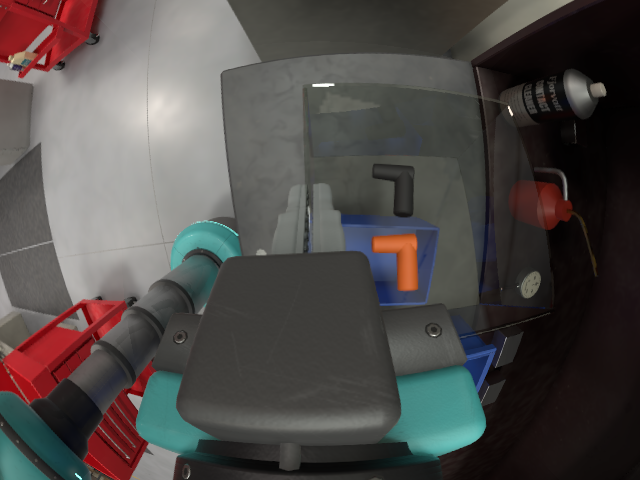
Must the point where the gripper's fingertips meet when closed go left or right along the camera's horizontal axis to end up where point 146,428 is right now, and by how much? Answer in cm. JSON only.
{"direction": "left", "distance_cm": 3.3}

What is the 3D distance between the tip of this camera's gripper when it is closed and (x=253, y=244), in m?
0.227

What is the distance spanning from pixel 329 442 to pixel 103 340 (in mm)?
567

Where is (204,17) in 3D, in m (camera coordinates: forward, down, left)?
(0.915, -1.241, 0.644)

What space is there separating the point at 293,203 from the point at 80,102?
206.7cm

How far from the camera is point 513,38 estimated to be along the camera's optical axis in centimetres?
18.0

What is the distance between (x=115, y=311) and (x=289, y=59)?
156.1cm

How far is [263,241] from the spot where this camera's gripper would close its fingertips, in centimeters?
21.9

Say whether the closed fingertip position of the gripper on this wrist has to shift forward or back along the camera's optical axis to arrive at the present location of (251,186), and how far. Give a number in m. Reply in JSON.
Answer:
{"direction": "forward", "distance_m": 0.181}

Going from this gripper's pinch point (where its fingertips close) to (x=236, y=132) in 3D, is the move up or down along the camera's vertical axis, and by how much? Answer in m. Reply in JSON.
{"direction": "up", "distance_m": 0.124}

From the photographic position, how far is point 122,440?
797 mm

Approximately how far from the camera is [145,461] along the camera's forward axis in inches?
85.17

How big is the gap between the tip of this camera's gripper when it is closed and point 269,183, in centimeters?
19.8

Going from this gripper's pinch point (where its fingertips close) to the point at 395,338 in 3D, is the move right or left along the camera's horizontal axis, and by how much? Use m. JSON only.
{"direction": "right", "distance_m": 0.024}

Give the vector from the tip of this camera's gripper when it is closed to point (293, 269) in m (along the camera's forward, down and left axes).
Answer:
(-0.119, 0.035, -0.001)

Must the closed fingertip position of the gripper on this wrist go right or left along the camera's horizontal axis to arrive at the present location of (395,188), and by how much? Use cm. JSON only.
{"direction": "right", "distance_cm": 7.4}

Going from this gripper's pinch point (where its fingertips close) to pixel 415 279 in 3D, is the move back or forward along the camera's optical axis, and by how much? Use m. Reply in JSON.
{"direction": "forward", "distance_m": 0.030}

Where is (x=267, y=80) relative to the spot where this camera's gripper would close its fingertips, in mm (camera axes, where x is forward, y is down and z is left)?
(141, -198, 69)

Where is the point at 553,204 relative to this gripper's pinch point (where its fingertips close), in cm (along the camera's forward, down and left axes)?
(8.3, -2.1, -33.8)

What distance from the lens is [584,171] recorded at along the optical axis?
1.031 ft
